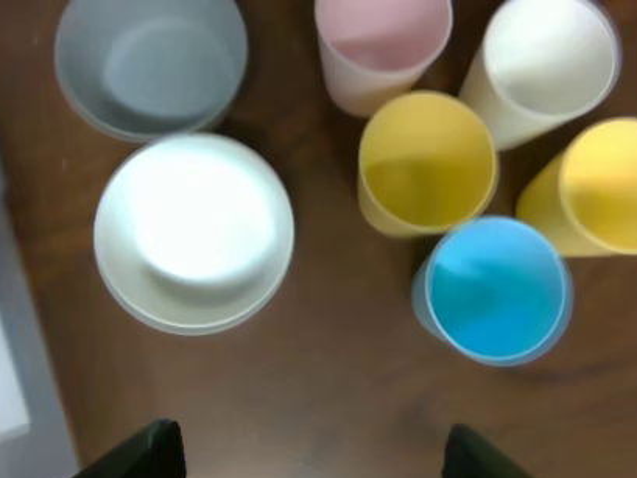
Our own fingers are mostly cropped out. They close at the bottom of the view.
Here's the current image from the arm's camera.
1. Robot self-check: advance 20 inches in gripper direction; still short of the pink cup at (382, 36)?
No.
2. How far must the fingertips go to be at the white bowl at (195, 218)? Report lengths in inches.
10.8
3. Euclidean distance, fingertips → the light blue cup at (492, 295)? Report lengths in inches.
10.9
4. Need to know: does aligning with the pink cup at (382, 36) require a leftward move of the jaws?
No.
